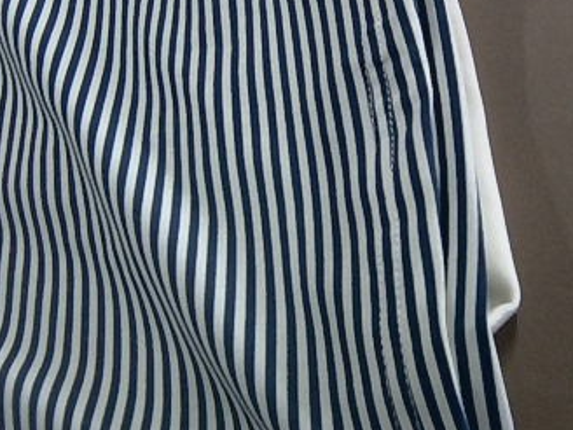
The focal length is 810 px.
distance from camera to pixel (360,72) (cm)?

approximately 26.1 cm

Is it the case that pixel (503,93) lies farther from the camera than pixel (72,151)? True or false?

false

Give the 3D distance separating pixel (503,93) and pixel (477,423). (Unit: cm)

approximately 10.1 cm

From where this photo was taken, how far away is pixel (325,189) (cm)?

approximately 26.0 cm

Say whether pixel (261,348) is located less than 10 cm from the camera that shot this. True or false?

false

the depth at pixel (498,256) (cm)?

approximately 23.2 cm

